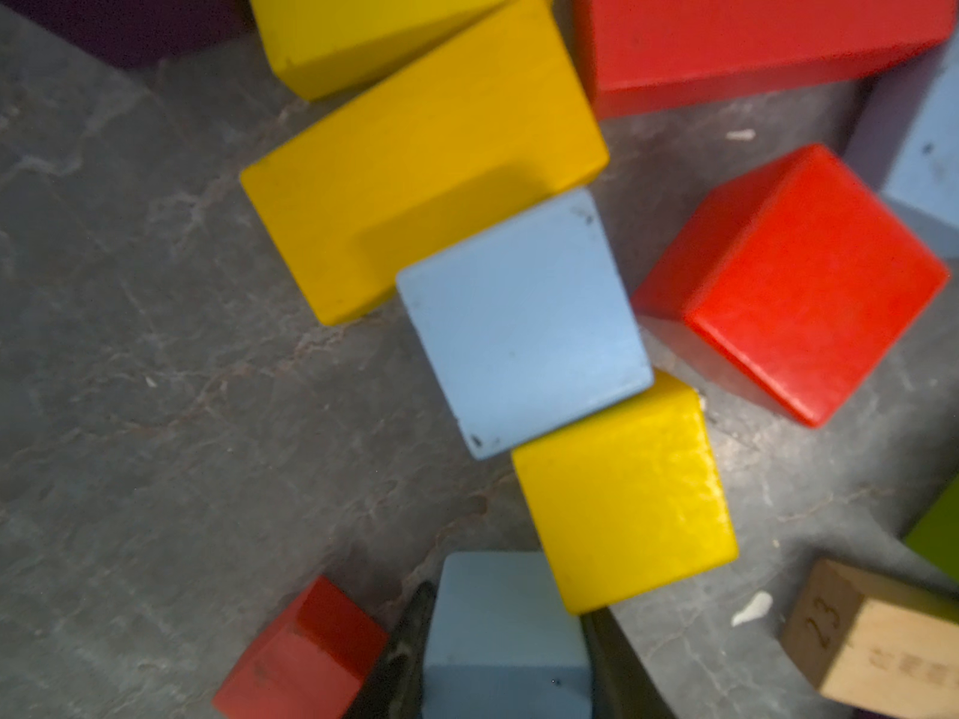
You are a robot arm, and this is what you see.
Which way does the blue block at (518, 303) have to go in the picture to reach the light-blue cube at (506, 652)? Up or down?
Down.
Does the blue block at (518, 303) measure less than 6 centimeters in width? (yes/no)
Yes.
